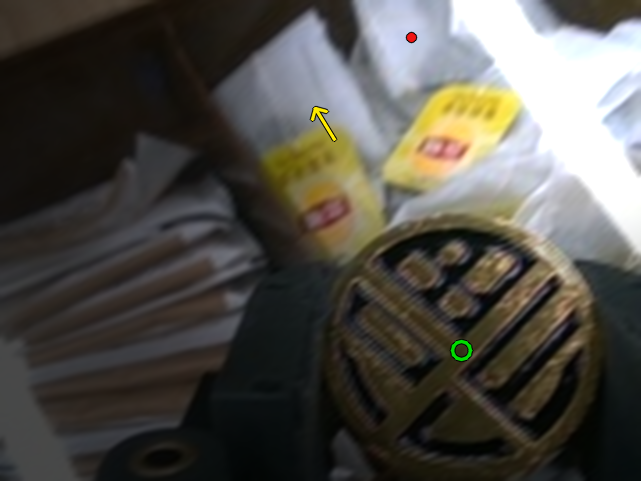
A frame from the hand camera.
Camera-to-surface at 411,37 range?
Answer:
Roughly 7.9 inches.
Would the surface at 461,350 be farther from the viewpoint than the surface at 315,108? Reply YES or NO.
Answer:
NO
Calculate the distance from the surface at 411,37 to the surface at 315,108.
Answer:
roughly 1.3 inches
